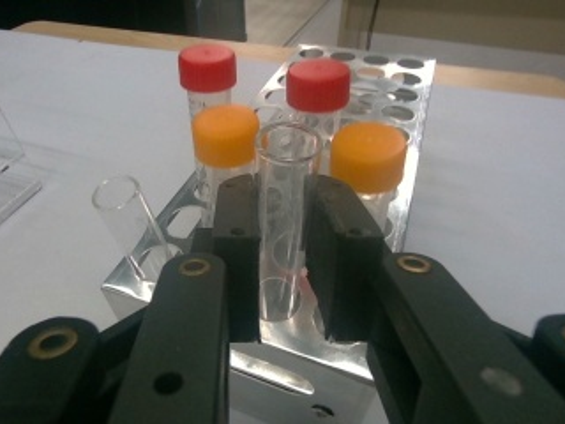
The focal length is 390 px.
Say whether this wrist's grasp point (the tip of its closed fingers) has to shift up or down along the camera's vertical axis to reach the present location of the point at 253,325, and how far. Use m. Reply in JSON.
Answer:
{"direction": "down", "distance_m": 0.018}

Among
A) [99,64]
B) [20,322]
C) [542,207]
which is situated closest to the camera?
[20,322]

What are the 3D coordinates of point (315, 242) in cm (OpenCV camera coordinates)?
(0.8, 0.7, 9.2)

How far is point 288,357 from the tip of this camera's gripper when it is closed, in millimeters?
43

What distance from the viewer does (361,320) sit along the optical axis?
3.34 inches

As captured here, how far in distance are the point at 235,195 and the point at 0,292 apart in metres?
0.205

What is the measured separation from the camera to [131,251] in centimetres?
13.1

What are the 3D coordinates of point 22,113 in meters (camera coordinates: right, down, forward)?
(-0.263, -0.099, 0.367)

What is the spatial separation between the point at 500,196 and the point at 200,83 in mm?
244

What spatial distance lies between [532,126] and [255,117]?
337mm

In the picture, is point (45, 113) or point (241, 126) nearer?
point (241, 126)

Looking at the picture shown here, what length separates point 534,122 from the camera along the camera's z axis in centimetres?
36.1

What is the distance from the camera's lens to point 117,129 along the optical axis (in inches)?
13.57

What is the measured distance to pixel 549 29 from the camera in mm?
1288

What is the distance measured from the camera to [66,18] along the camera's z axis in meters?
1.106

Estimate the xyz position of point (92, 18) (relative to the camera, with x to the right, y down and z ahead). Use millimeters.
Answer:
(-619, -632, 1202)

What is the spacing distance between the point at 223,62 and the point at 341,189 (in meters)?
0.069

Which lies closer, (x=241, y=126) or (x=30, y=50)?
(x=241, y=126)

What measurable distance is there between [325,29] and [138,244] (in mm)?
2671

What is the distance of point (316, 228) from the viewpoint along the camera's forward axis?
92mm

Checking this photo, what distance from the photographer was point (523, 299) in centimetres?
22.5

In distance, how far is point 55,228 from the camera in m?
0.255

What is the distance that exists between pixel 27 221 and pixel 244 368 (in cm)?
21.0

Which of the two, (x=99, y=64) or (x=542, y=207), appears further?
(x=99, y=64)

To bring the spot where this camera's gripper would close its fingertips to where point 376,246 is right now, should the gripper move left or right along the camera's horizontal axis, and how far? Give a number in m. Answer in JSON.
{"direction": "right", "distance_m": 0.019}

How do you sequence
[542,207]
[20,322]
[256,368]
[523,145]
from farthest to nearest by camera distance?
[523,145], [542,207], [20,322], [256,368]

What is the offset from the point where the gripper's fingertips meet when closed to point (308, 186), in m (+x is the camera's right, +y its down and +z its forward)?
(0.005, -0.012, -0.025)
